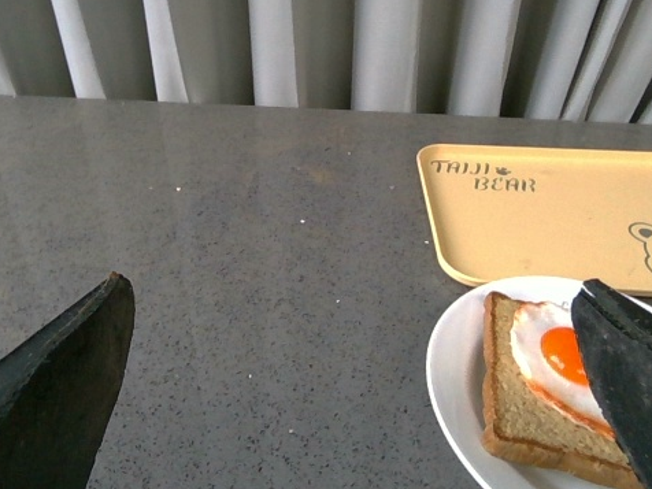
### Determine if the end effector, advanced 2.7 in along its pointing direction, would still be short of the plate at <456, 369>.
yes

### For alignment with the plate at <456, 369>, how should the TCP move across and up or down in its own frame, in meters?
right 0.091 m and down 0.209 m

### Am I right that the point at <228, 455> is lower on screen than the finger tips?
yes

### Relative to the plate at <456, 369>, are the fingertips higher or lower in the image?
higher

